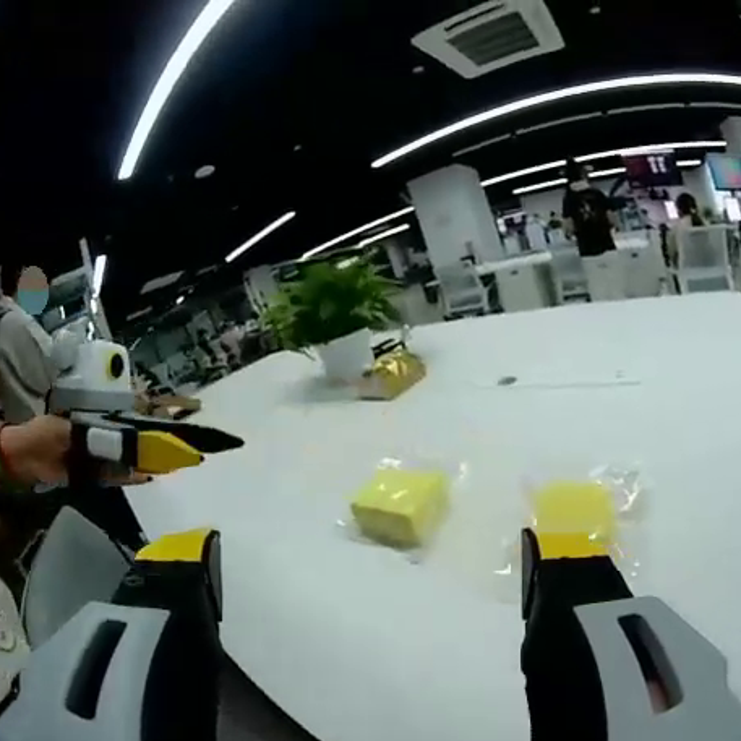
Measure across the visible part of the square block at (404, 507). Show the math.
Actual span ≈ 10.3 cm
Edge pixels: (350, 505), (446, 510)
Apparent span = √((446 - 350)² + (510 - 505)²) = 96 px
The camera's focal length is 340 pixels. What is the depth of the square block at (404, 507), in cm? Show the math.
Distance from the camera = focal length · actual span / apparent span = 340 · 10.3 / 96 = 36.5 cm
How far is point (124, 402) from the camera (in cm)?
26.6
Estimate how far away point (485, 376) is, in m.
0.665
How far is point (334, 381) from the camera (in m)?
0.992
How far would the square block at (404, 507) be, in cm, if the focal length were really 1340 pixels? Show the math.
Distance from the camera = focal length · actual span / apparent span = 1340 · 10.3 / 96 = 143.8 cm
